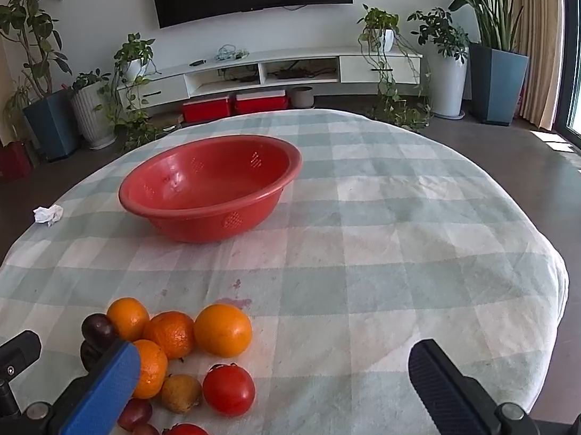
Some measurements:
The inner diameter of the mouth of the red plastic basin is 182 mm.
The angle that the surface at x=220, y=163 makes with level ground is 62°.
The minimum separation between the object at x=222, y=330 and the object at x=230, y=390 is 17 mm.
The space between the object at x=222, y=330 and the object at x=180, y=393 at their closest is 23 mm.
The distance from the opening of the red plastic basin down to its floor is 61 mm.
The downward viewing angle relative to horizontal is 35°.
